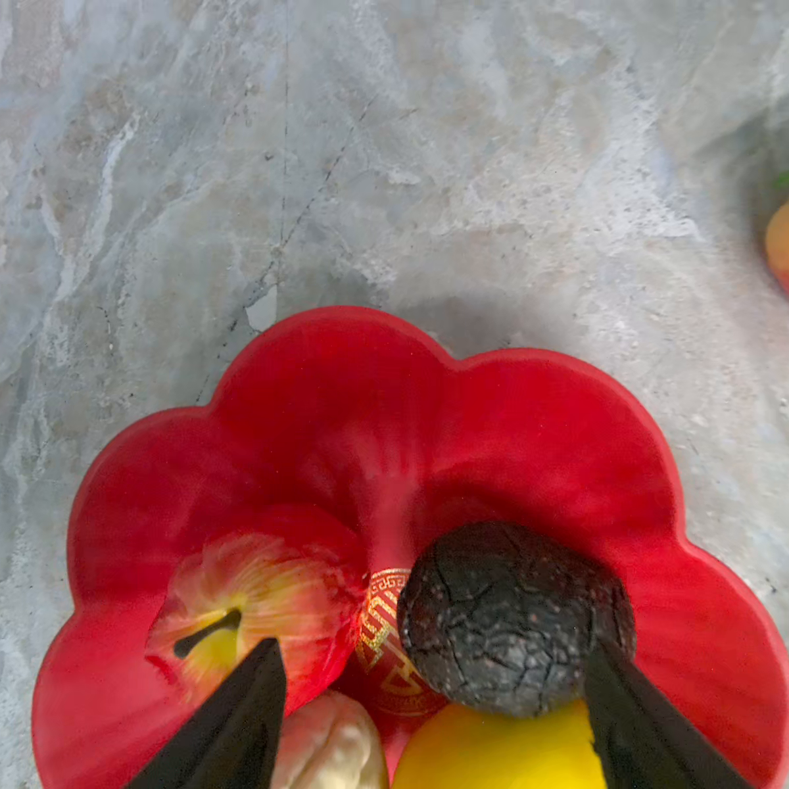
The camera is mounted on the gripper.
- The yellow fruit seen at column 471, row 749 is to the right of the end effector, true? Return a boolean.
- True
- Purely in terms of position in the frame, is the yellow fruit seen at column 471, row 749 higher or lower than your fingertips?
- Lower.
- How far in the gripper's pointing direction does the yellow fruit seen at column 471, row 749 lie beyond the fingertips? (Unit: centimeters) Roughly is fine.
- 2 centimeters.
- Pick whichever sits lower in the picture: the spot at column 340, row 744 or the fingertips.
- The spot at column 340, row 744.
